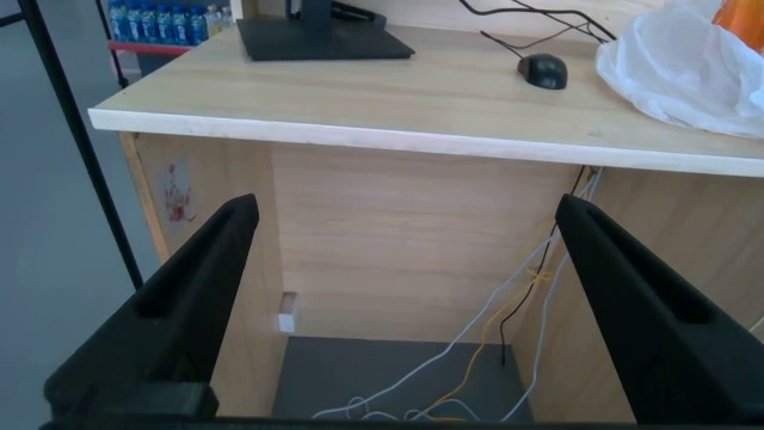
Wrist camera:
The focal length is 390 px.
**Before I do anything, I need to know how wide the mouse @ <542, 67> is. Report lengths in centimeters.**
approx. 5.8 centimeters

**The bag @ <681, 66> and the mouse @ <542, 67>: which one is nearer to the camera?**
the bag

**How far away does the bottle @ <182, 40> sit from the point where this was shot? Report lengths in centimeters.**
approx. 170.8 centimeters

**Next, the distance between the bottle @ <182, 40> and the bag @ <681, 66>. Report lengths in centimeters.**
approx. 188.9 centimeters

